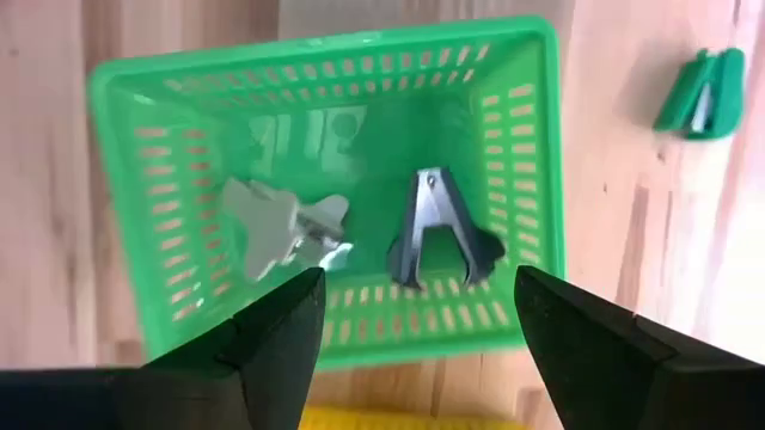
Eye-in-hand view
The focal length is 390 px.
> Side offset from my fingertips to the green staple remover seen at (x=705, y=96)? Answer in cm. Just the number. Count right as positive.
13.1
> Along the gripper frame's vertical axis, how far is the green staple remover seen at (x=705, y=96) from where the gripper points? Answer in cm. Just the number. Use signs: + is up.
4.6
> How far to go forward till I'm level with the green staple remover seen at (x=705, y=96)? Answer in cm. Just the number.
8.4
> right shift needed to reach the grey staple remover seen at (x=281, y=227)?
no
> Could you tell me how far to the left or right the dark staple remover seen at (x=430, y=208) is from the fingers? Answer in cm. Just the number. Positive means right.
0.9
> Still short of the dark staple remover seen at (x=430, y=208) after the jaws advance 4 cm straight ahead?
yes
